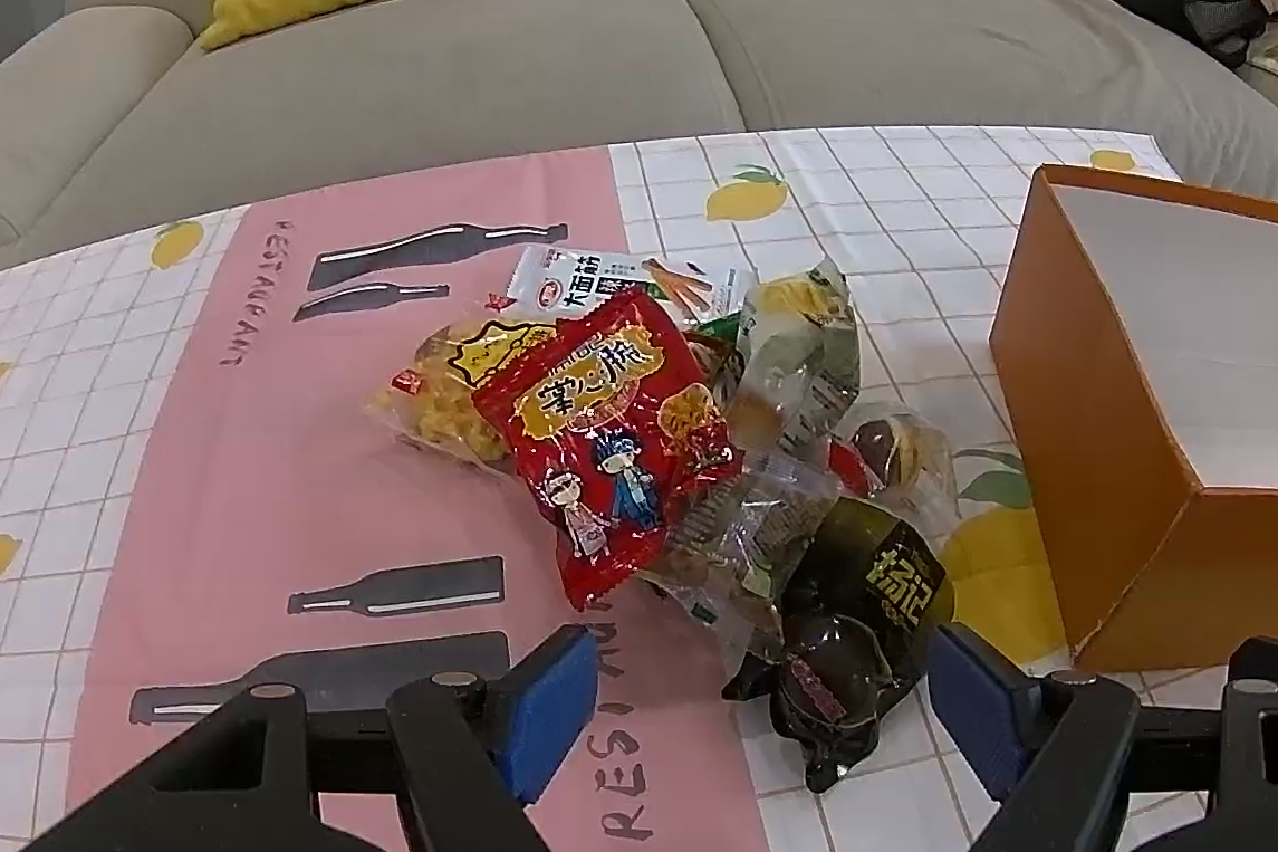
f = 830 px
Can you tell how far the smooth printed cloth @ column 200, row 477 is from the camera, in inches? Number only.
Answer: 14.2
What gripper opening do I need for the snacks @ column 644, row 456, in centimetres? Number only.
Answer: 8.1
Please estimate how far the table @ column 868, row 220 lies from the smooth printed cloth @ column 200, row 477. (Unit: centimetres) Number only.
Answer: 44.0
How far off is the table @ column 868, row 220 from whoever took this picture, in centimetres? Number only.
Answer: 54.5
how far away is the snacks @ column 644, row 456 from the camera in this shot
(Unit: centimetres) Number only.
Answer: 30.2
